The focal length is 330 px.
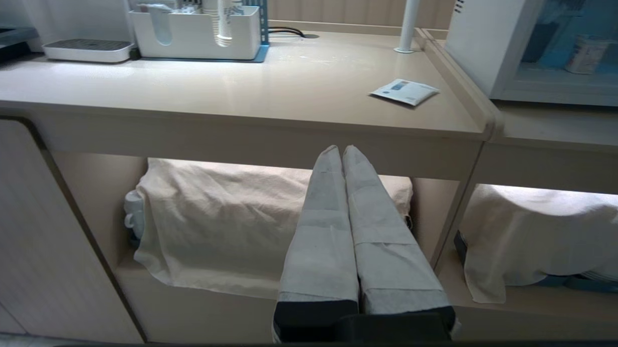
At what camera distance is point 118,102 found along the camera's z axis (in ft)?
1.937

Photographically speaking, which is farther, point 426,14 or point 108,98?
point 426,14

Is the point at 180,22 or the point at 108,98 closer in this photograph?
the point at 108,98

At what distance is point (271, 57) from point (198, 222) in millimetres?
481

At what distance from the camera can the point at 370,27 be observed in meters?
1.100

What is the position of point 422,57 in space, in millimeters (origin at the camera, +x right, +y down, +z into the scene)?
(311, -320, 892)

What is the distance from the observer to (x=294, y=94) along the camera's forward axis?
645mm

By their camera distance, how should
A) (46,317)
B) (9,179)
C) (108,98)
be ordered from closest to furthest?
(108,98), (9,179), (46,317)

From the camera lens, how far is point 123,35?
822 millimetres

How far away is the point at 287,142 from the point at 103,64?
1.701ft

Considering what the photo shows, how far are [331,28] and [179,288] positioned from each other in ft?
3.087

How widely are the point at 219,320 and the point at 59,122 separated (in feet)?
2.187

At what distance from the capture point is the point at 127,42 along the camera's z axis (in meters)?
0.822

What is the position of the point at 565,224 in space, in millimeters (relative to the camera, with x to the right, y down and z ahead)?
(623, 125, 774)

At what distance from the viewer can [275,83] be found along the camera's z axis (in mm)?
690

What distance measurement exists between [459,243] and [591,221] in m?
0.315

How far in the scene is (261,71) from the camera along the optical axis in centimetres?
74.8

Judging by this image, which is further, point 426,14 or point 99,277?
point 426,14

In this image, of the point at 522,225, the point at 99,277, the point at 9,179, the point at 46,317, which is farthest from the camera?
the point at 46,317

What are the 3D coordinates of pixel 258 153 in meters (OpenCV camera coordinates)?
(-0.093, -0.036, 0.599)

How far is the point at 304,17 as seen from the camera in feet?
3.651

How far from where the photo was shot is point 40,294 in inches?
37.65

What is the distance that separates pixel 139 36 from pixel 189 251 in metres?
0.563
